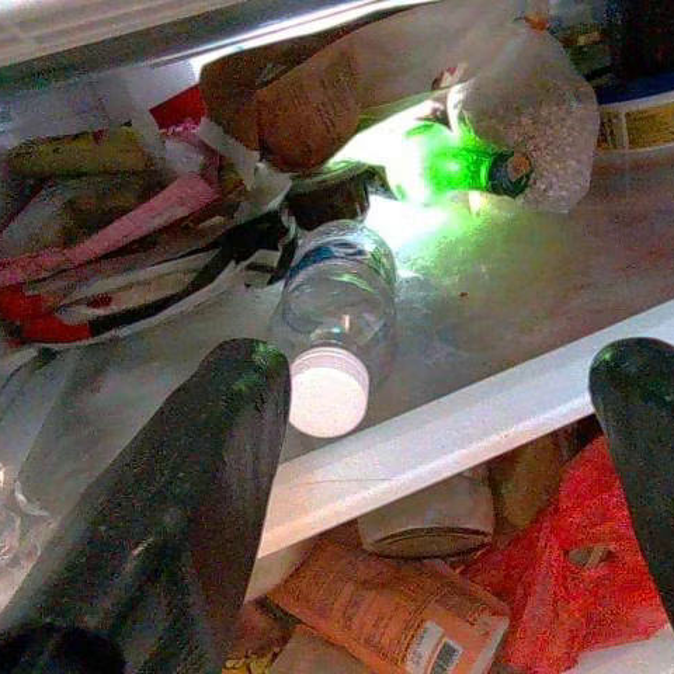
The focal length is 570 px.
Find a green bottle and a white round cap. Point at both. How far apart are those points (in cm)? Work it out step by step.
Green bottle: at (431, 164), depth ≈ 42.2 cm
White round cap: at (332, 382), depth ≈ 19.4 cm
Difference across the image ≈ 14.8 cm
Depth difference = 42.2 − 19.4 = 22.8 cm
Distance = √(difference across the image² + depth difference²) = √(14.8² + 22.8²) = 27.2 cm
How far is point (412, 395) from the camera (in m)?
0.241
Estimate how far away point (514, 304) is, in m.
0.285
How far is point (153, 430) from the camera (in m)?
0.071
